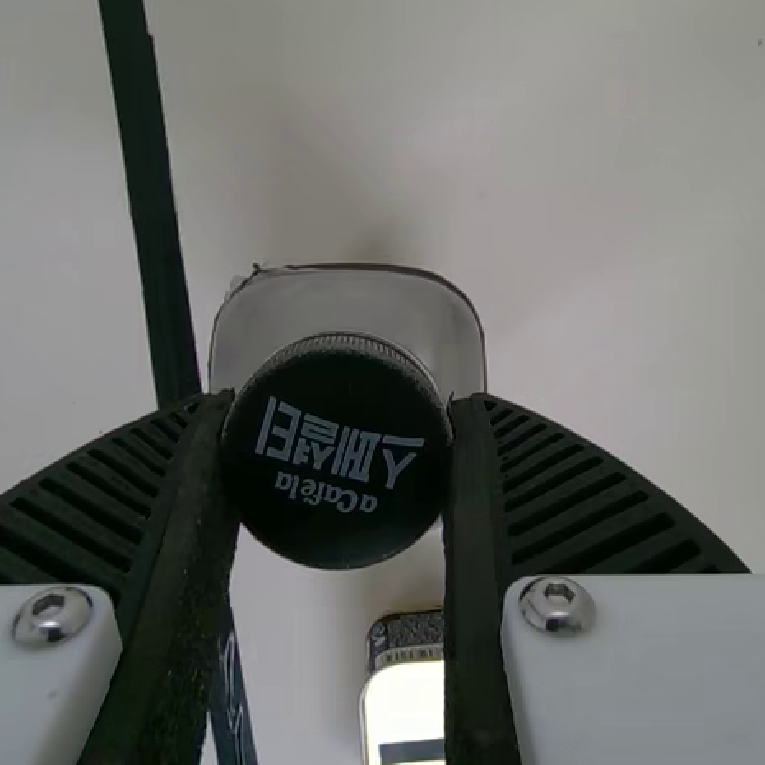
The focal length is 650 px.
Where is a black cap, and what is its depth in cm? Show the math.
Pixel: (331, 487)
Endpoints: (328, 567), (341, 336)
Span in pixels = √((341 - 328)² + (567 - 336)²) = 231 px
Physical span ≈ 3.9 cm
Distance from the camera = focal length × physical span / span in pixels = 650 × 3.9 / 231 = 11.0 cm
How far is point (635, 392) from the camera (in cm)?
29.3
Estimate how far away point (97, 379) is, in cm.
28.1
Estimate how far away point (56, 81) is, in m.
0.267
